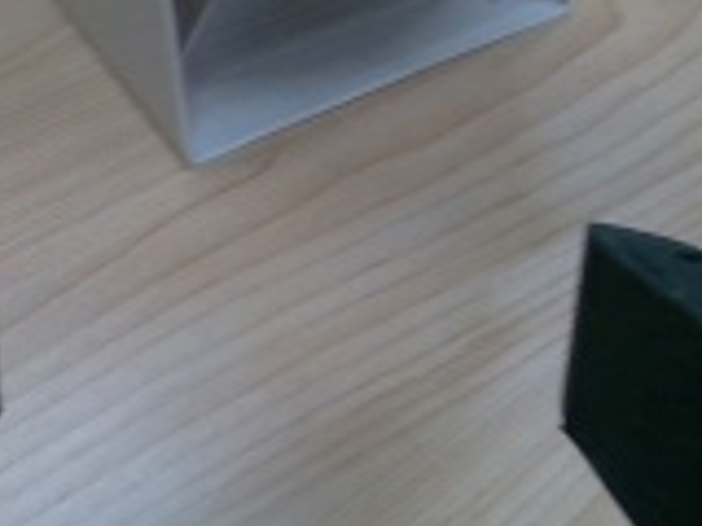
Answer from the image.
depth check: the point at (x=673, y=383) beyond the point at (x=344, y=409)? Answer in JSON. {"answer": false}
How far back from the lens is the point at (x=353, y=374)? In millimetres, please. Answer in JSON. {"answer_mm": 217}
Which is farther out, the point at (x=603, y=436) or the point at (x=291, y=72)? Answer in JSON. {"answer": "point at (x=291, y=72)"}
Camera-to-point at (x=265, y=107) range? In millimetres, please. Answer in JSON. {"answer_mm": 265}
